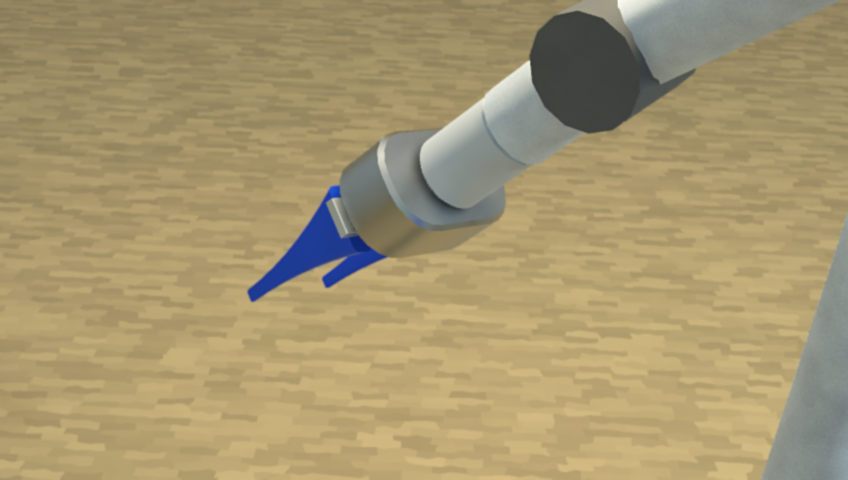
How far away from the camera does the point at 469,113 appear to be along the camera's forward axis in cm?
70.3

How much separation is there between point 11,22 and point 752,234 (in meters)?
0.924

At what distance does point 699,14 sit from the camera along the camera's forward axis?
59.0 centimetres

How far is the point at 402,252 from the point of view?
729 millimetres

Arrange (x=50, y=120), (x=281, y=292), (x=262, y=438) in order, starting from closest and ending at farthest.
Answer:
(x=262, y=438), (x=281, y=292), (x=50, y=120)

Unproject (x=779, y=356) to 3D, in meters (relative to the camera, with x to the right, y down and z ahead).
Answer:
(0.292, 0.096, 1.146)

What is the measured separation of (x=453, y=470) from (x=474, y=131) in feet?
1.246

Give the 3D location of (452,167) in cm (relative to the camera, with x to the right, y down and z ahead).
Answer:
(1.4, -3.7, 70.7)

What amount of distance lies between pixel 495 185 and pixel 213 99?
864mm

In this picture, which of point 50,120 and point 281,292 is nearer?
point 281,292

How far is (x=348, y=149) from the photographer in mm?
1434

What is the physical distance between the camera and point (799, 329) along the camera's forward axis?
1.181 metres

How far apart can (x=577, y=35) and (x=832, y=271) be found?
0.502ft

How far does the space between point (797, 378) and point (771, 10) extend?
16.6cm

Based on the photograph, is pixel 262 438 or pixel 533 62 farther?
pixel 262 438

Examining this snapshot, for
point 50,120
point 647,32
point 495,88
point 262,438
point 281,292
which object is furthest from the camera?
point 50,120

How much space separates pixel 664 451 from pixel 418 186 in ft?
1.337

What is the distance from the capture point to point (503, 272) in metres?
1.240

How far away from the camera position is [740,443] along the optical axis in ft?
3.428

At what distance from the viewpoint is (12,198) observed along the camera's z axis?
4.320 feet

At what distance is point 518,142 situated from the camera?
0.681 meters

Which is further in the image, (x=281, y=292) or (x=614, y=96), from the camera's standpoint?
(x=281, y=292)

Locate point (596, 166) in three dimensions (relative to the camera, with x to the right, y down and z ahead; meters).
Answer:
(0.176, -0.075, 1.425)
